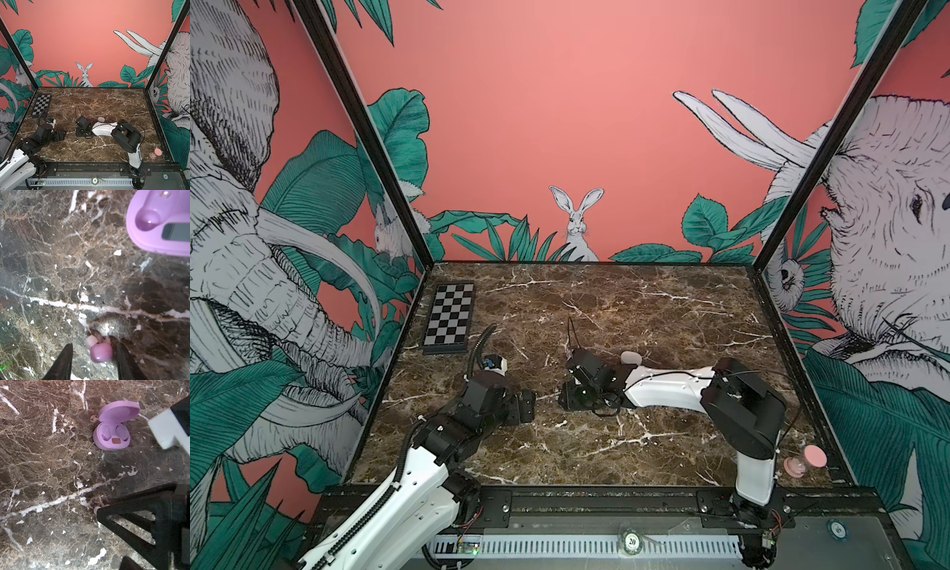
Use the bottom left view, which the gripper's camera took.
Measured from the camera, the spot at 110,456 is 27.4 centimetres away.
Of the spot at 142,409 and the lid at 119,411, the one in front from the camera's view is the lid at 119,411.
The spot at 83,434 is more remote from the camera than the spot at 45,477 by 5.0 centimetres.
Measured from the camera, the closer of the spot at 114,414 and the spot at 30,440 is the spot at 30,440.
The range from the camera to the spot at 46,413 is 22.6 centimetres.
From the spot at 46,413 to the lid at 119,411 it is 10.2 centimetres.
In the real scene, the spot at 142,409 and the spot at 110,456 are separated by 12.4 centimetres, point to point.
